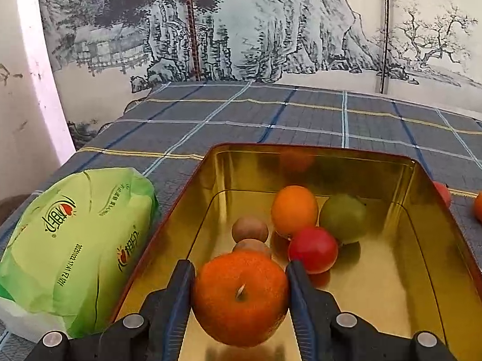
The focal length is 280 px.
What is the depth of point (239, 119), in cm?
41.1
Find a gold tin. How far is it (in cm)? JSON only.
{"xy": [465, 251], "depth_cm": 12.0}
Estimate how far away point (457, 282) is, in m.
0.12
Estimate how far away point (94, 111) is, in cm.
76.6
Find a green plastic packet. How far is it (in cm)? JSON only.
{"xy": [70, 246], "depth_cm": 13.6}
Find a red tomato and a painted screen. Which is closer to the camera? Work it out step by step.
Red tomato: pixel (313, 250), depth ≈ 16.4 cm
Painted screen: pixel (243, 2), depth ≈ 55.6 cm
Depths: 16.4 < 55.6
Answer: red tomato
